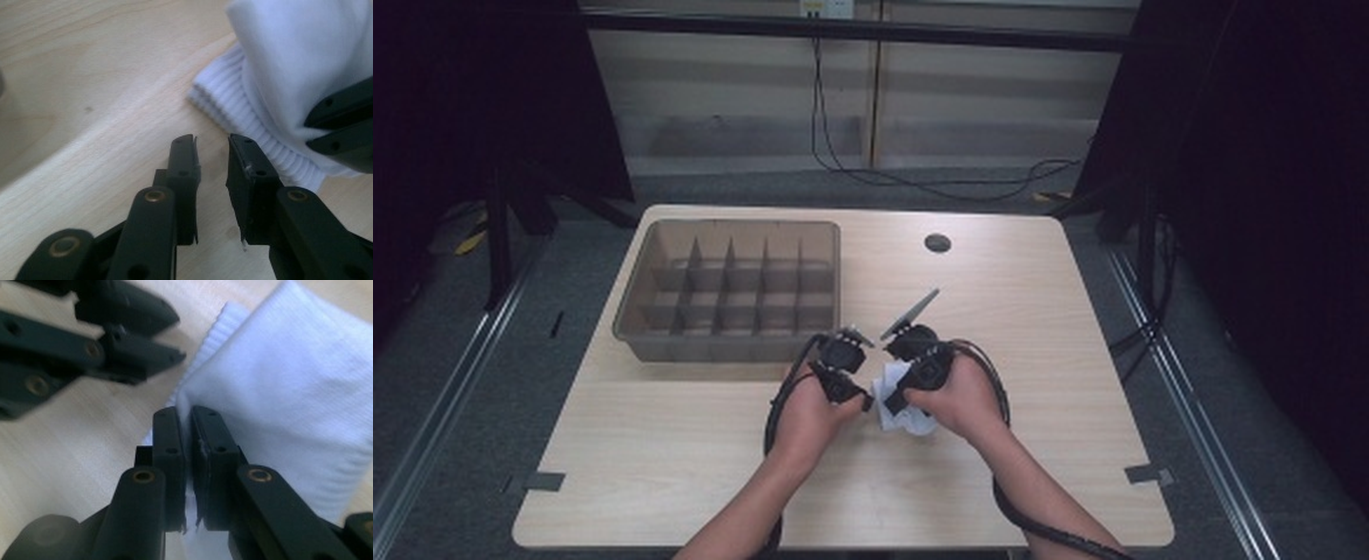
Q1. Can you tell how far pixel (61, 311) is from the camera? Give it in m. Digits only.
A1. 0.149

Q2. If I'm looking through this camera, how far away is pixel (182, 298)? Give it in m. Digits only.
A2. 0.137

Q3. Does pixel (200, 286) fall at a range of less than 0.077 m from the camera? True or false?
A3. False.

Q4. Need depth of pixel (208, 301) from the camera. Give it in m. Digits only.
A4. 0.135

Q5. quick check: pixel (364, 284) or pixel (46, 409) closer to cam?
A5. pixel (364, 284)

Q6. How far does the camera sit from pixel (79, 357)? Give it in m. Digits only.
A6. 0.082

